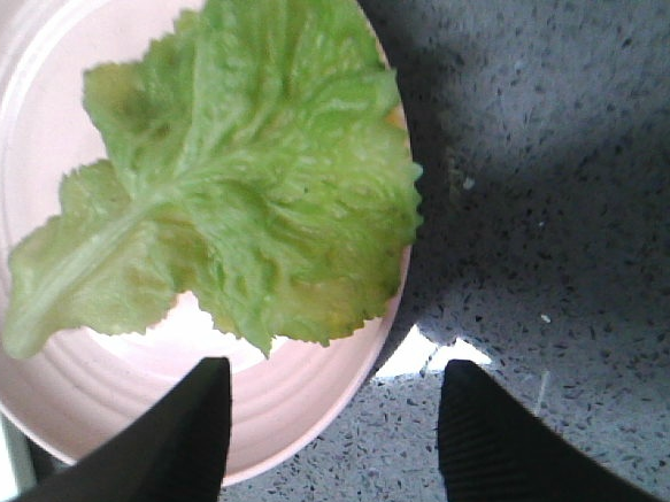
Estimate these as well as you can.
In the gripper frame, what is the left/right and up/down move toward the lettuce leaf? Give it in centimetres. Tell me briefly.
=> About 2.6 cm to the left and 2.9 cm up.
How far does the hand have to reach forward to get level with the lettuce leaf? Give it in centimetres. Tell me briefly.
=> Around 6.8 cm forward.
